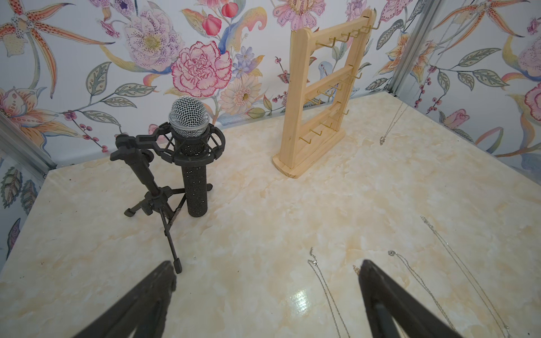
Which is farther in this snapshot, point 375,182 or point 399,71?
point 399,71

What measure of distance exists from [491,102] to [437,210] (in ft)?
1.399

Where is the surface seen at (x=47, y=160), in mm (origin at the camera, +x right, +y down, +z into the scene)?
(-568, -9, 488)

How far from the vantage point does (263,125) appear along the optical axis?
598 mm

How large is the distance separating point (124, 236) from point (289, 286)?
317mm

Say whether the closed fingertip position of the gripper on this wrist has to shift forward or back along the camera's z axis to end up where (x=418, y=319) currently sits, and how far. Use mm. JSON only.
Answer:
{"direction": "back", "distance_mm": 34}

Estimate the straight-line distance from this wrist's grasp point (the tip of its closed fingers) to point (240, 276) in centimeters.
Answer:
26.3

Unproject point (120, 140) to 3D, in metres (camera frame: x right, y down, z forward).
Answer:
(-0.185, -0.028, 0.237)

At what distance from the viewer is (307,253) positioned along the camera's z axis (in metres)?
0.348

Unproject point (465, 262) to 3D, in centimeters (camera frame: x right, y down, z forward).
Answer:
(35.8, 16.5, 34.2)

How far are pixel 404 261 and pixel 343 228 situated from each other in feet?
0.368

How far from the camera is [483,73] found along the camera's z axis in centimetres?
56.5

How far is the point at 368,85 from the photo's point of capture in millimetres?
770

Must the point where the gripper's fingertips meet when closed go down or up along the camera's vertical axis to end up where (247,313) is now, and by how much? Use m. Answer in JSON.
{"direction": "down", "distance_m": 0.162}

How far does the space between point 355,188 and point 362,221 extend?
7.8 centimetres

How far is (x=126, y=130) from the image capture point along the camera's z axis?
1.718ft

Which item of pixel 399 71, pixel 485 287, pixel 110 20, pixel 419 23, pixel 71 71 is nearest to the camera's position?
pixel 485 287

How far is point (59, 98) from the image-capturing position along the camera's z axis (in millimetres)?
426

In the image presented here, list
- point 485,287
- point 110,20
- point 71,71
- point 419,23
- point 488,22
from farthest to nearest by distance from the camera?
point 419,23 → point 488,22 → point 71,71 → point 110,20 → point 485,287

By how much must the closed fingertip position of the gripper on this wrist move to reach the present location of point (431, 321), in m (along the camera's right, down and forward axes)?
(0.052, -0.004, -0.035)

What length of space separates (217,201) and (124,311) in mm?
356

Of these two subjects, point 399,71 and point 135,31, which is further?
point 399,71

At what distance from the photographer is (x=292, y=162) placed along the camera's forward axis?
1.480 feet

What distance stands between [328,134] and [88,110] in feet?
2.042

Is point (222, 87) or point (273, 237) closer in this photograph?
point (273, 237)

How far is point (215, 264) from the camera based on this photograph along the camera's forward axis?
13.11 inches

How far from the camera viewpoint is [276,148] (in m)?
0.528
